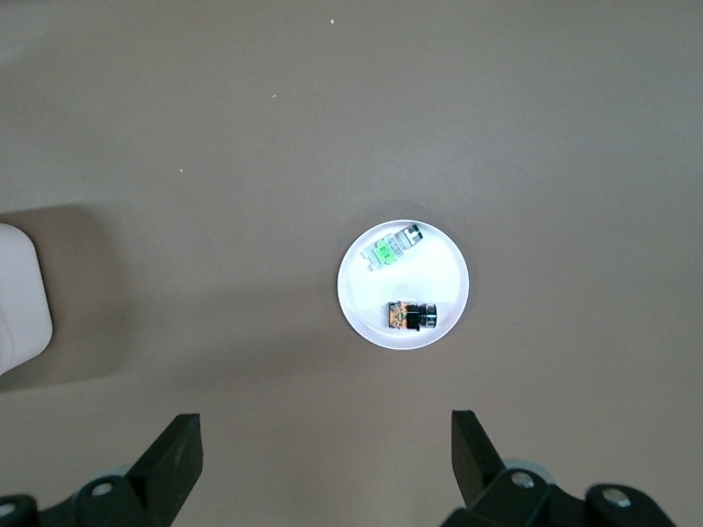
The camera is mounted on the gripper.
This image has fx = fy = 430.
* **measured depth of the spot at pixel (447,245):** 600 millimetres
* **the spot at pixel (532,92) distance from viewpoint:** 585 millimetres
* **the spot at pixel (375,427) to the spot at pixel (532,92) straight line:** 531 millimetres
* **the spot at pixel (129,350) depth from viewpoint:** 623 millimetres
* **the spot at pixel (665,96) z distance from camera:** 584 millimetres
